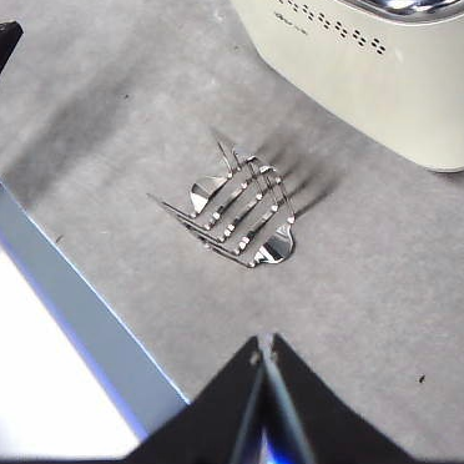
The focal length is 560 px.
In the plane perpendicular to the gripper's axis, the tool must move to align with the toaster by 8.5 cm to the right and 6.1 cm up.
The forward offset of the toaster from the gripper's fingertips along the gripper's axis is 19.6 cm.
